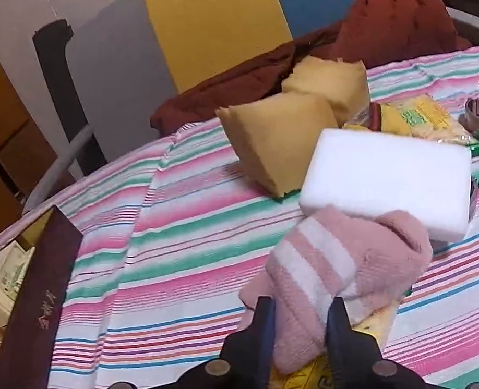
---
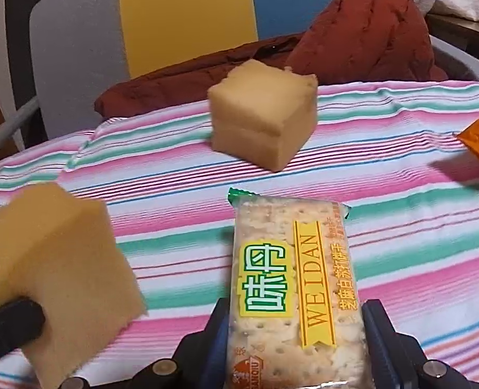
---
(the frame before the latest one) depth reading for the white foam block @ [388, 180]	6.5 inches
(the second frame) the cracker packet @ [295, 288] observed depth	4.3 inches
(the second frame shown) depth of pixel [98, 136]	14.7 inches
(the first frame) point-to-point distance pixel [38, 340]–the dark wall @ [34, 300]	1.5 inches
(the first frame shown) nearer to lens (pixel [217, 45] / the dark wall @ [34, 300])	the dark wall @ [34, 300]
